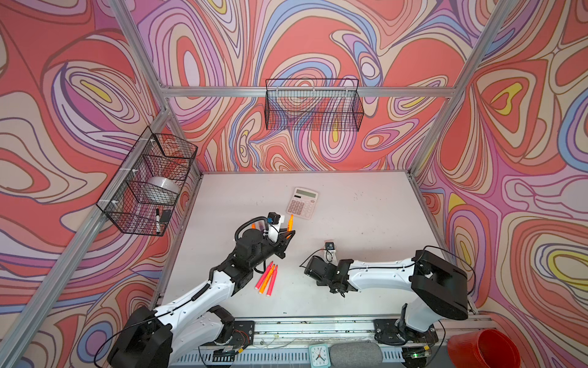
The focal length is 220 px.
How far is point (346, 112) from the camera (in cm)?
104.6
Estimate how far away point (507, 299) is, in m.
0.711
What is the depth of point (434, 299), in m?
0.442
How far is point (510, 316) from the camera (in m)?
0.704
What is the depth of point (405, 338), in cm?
66.6
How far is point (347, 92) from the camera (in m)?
0.910
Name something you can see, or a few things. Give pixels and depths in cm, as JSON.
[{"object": "silver tape roll", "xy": [159, 190], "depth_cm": 70.9}, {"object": "red bucket", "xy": [462, 348], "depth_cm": 71.3}, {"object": "orange pen in bundle", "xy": [270, 272], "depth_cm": 86.9}, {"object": "aluminium base rail", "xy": [286, 342], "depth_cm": 73.5}]
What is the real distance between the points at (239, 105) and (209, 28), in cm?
28.8
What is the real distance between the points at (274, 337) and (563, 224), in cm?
85.5
